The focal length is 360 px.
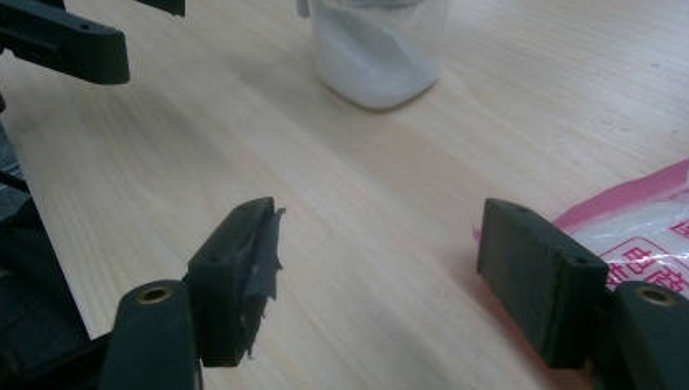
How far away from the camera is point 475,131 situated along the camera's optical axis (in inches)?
8.41

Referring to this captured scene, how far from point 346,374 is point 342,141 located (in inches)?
4.99

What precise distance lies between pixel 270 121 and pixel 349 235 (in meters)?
0.098

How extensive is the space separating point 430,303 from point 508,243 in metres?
0.080

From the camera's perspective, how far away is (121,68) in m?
0.151

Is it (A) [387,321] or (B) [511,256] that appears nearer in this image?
(B) [511,256]

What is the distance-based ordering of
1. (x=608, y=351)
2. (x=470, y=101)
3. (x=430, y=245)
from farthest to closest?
(x=470, y=101) → (x=430, y=245) → (x=608, y=351)

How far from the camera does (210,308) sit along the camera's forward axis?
2.55 inches

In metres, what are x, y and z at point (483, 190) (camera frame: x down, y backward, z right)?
(-0.002, -0.187, 0.072)

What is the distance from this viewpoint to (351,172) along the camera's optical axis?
0.651ft

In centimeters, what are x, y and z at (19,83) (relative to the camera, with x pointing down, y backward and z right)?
(-8.3, -26.6, -24.3)

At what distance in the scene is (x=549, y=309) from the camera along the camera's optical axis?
6.7cm

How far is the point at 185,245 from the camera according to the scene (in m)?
0.174

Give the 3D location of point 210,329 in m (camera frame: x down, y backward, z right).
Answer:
(0.025, -0.065, -0.025)

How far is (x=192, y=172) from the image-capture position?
0.203 meters

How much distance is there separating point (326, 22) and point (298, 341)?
0.545 feet

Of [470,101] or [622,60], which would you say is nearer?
[470,101]

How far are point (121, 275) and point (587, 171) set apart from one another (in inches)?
9.49

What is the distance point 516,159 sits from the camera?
19.9 cm

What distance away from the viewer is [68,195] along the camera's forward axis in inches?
7.71

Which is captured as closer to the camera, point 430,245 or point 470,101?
point 430,245

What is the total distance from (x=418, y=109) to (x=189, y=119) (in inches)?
5.83

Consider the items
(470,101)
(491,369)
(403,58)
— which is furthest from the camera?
(470,101)
